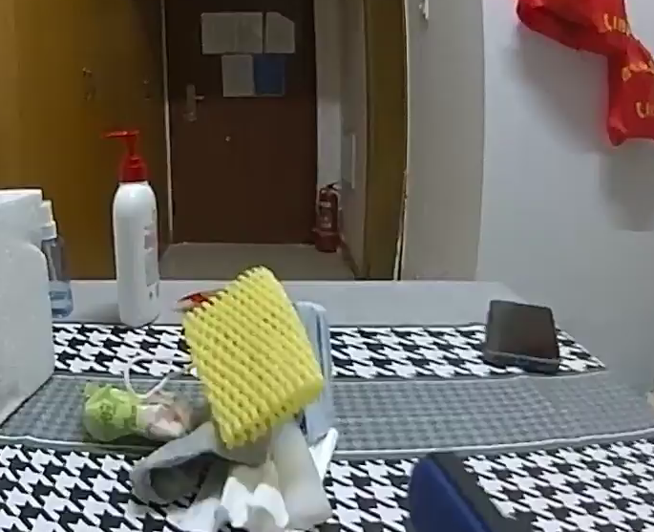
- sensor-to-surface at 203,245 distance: 4.0 metres.
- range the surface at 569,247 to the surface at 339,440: 1.4 metres.
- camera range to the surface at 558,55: 1.4 metres.
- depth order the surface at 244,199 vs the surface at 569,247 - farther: The surface at 244,199.
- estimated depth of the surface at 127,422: 0.4 metres.
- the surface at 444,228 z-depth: 1.9 metres.
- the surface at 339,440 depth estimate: 0.4 metres.
